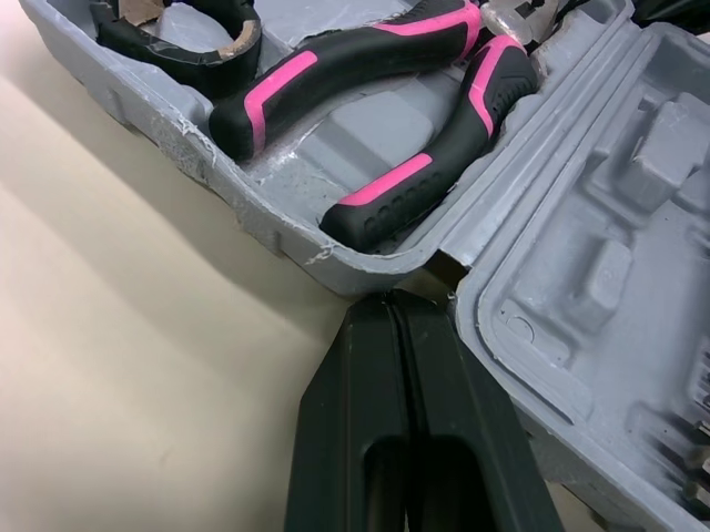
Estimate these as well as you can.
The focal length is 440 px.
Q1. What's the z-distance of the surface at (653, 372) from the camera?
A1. About 10 centimeters from the camera.

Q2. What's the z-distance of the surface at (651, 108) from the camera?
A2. About 15 centimeters from the camera.

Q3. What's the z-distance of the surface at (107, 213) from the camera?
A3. About 10 centimeters from the camera.

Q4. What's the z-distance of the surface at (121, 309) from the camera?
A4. About 9 centimeters from the camera.

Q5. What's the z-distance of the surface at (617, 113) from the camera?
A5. About 14 centimeters from the camera.

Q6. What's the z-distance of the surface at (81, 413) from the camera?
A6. About 8 centimeters from the camera.

